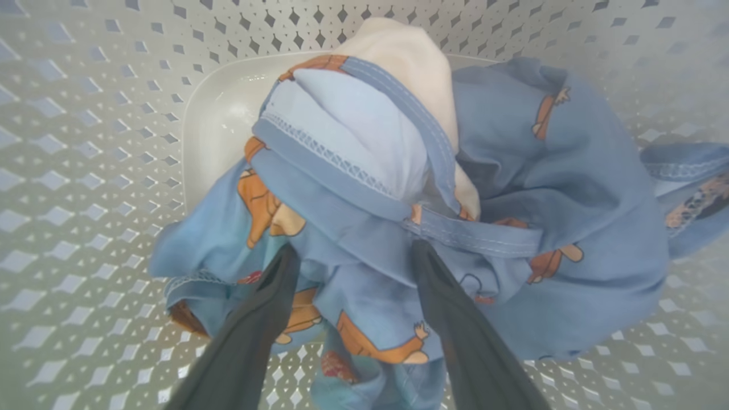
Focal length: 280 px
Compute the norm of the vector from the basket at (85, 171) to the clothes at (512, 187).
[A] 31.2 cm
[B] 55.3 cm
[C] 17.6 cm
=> C
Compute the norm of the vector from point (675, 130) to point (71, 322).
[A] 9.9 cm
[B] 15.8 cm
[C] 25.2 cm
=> C
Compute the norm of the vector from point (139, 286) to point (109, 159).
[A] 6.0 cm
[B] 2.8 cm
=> A
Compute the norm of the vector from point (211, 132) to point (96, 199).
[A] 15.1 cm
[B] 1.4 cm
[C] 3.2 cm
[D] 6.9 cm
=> D
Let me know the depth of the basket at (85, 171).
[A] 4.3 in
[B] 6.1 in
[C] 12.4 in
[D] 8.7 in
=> A
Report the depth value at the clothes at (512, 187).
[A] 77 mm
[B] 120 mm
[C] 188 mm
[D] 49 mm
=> B
